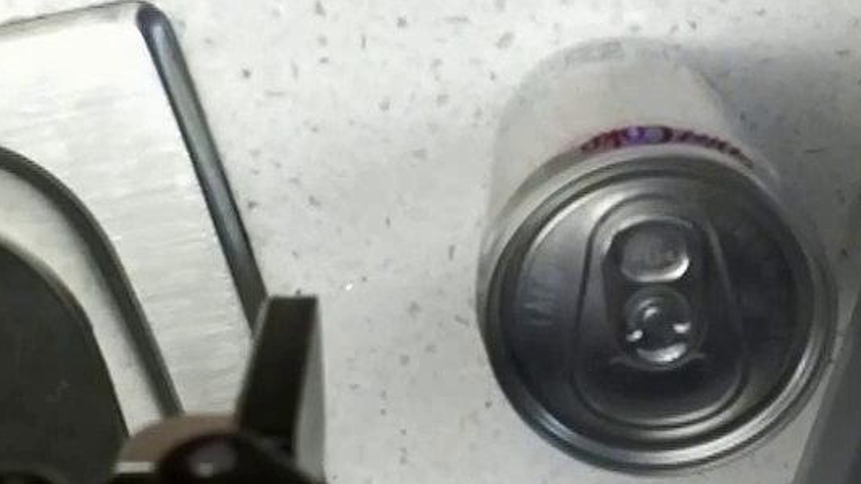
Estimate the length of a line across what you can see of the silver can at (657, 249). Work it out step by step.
Physical size ≈ 5.2 cm
Edges: (492, 362), (772, 172)
Size in the image = √((772 - 492)² + (362 - 172)²) = 338 px
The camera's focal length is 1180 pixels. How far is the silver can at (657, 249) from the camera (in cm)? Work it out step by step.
Depth = focal length · physical size / size in the image = 1180 · 5.2 / 338 = 18.2 cm
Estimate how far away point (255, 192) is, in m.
0.29
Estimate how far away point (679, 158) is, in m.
0.18
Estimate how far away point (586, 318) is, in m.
0.18
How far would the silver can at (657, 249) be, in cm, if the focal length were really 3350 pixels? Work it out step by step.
Depth = focal length · physical size / size in the image = 3350 · 5.2 / 338 = 51.5 cm
